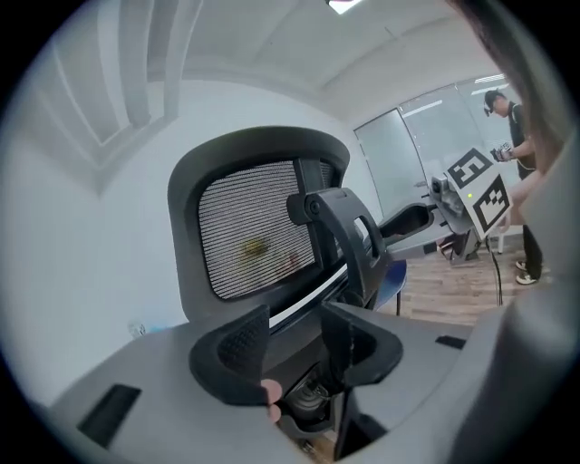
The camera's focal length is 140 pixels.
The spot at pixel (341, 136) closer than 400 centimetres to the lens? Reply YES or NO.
YES
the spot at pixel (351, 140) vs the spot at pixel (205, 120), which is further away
the spot at pixel (351, 140)
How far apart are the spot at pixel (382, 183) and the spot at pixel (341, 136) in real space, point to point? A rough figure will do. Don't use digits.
one hundred twelve centimetres
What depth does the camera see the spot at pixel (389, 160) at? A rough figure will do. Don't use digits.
one hundred eighty-eight centimetres
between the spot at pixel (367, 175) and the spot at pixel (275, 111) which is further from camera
the spot at pixel (367, 175)
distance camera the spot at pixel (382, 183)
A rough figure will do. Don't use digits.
two hundred ten centimetres
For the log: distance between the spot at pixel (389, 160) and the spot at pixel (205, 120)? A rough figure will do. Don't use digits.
two hundred sixty centimetres
